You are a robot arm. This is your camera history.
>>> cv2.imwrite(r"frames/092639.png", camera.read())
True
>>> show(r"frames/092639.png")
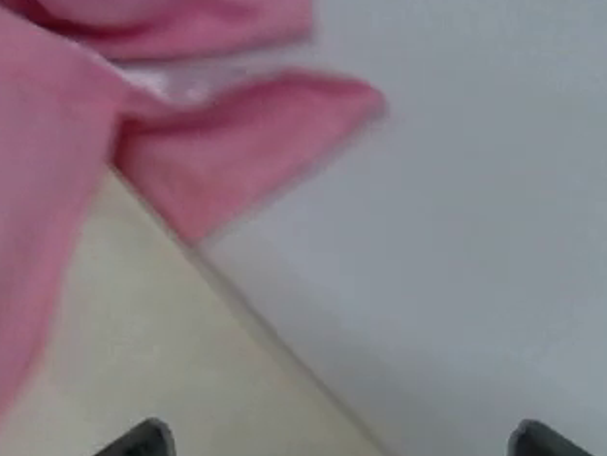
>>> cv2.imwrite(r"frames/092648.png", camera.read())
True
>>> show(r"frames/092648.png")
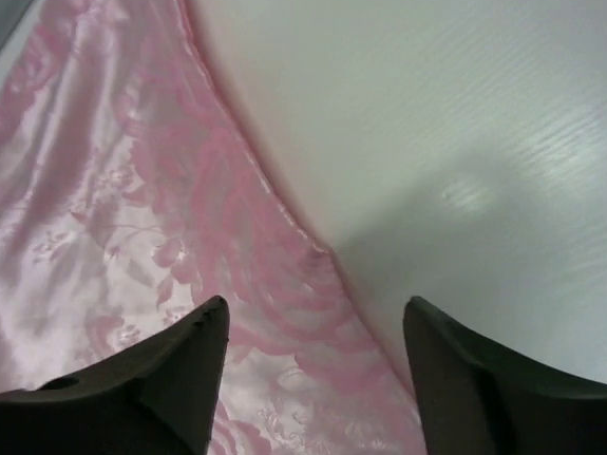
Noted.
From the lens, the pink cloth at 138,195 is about 30.6 centimetres away.
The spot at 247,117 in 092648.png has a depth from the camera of 27.5 centimetres.
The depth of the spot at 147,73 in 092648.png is 30.5 centimetres.
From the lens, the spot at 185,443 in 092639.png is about 31.3 centimetres away.
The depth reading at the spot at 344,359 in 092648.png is 25.4 centimetres.
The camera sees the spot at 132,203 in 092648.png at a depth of 30.7 centimetres.
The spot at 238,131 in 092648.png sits 27.8 centimetres from the camera.
